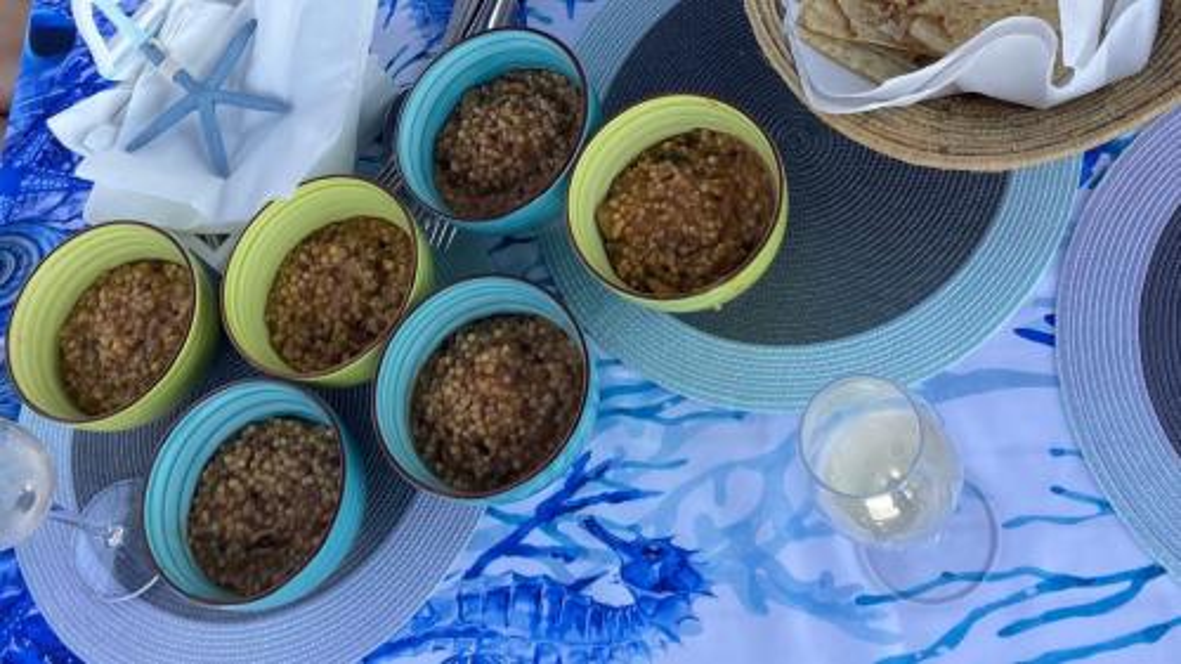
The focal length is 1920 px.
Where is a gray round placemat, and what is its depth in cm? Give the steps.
Pixel: (270, 636)
Edges: (34, 594), (478, 509)
Span in the image = sqrt((478 - 34)**2 + (594 - 509)**2) = 452 px
Real span ~ 29.1 cm
Distance from the camera = focal length * real span / span in the image = 1920 * 29.1 / 452 = 123.6 cm
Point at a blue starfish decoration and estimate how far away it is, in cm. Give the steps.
Pixel: (206, 98)
Edges: (128, 150), (256, 27)
Span in the image = sqrt((256 - 128)**2 + (150 - 27)**2) = 178 px
Real span ~ 12.1 cm
Distance from the camera = focal length * real span / span in the image = 1920 * 12.1 / 178 = 130.5 cm
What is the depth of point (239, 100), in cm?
131.1
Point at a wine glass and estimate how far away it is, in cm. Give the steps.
Pixel: (896, 487)
Edges: (830, 386), (967, 591)
Span in the image = sqrt((967 - 830)**2 + (591 - 386)**2) = 247 px
Real span ~ 14.2 cm
Distance from the camera = focal length * real span / span in the image = 1920 * 14.2 / 247 = 110.4 cm
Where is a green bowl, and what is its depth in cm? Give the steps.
Pixel: (629, 150)
Edges: (615, 119), (742, 291)
Span in the image = sqrt((742 - 615)**2 + (291 - 119)**2) = 214 px
Real span ~ 13.6 cm
Distance from the camera = focal length * real span / span in the image = 1920 * 13.6 / 214 = 122.0 cm
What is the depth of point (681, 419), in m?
1.210
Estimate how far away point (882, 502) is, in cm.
107.4
